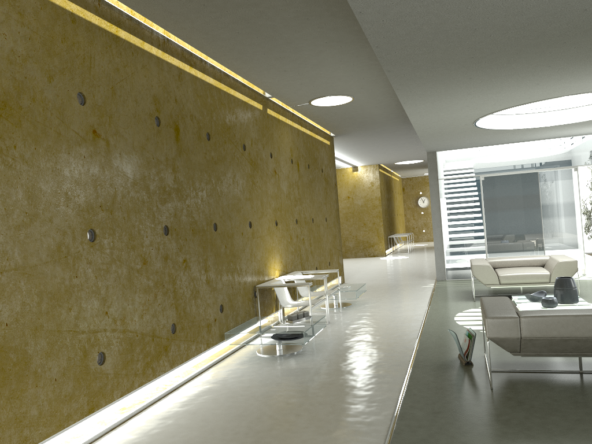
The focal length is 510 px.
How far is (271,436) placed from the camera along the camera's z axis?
346 cm

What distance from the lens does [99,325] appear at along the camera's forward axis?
3.74 metres

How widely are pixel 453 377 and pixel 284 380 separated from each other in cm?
149

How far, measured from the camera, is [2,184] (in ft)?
9.94

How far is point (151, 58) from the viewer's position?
467cm

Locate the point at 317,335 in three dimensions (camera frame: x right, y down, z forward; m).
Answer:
(0.27, 1.42, 6.42)

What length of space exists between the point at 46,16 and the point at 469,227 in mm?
8957

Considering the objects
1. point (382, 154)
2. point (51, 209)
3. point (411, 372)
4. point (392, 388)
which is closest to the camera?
point (51, 209)

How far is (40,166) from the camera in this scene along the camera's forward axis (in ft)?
10.9

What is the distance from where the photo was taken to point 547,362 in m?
4.62

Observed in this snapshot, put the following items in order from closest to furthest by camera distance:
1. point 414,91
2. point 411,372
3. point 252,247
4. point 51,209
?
1. point 51,209
2. point 411,372
3. point 414,91
4. point 252,247

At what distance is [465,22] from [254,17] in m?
1.95

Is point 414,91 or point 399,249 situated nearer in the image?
point 414,91

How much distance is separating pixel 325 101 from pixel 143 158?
4.55 meters

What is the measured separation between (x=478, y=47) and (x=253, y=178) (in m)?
3.50

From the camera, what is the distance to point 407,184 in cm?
2571

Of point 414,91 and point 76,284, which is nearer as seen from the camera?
point 76,284

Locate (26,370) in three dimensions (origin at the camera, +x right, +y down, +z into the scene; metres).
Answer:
(-1.63, 0.90, 3.10)

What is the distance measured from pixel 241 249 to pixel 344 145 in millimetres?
7446

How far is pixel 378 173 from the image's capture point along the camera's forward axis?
717 inches

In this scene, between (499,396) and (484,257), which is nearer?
(499,396)

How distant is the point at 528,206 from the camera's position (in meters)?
10.2

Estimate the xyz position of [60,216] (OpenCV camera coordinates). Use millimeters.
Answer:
(-1586, -37, 3461)
